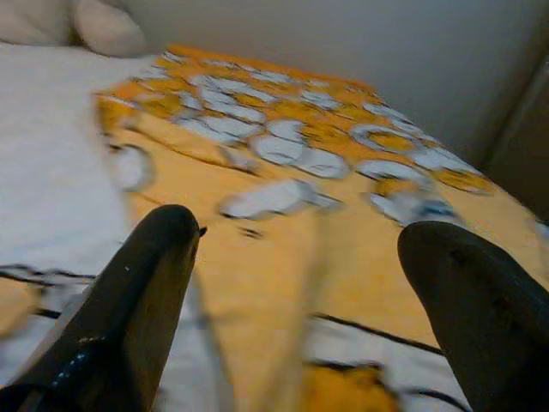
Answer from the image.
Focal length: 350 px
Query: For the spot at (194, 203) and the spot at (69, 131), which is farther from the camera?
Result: spot at (69, 131)
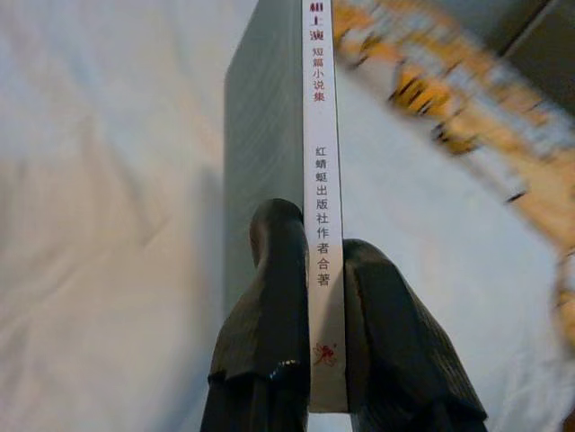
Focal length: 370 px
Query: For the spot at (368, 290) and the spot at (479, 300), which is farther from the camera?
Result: spot at (479, 300)
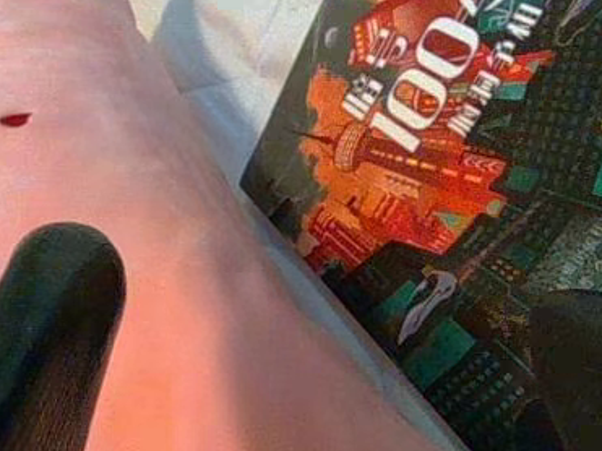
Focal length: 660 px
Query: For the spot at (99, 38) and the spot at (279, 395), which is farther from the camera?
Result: spot at (99, 38)
